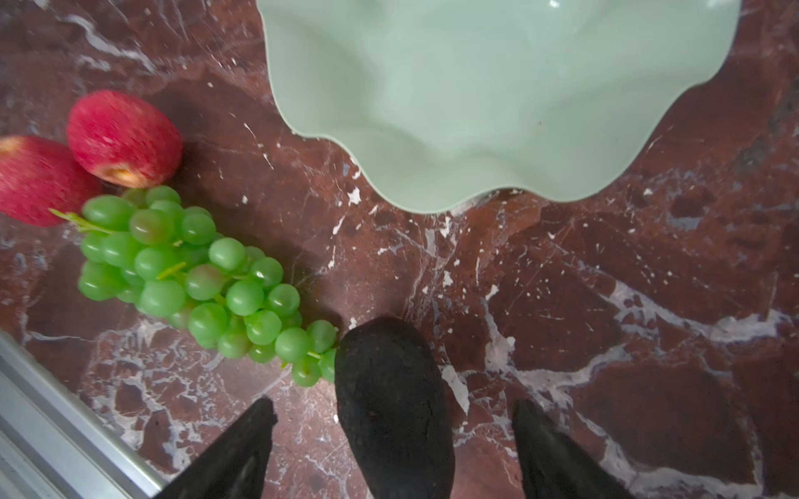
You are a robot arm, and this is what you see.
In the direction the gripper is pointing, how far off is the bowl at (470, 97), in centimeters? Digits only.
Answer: 15.1
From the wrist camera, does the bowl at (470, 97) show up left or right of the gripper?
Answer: right
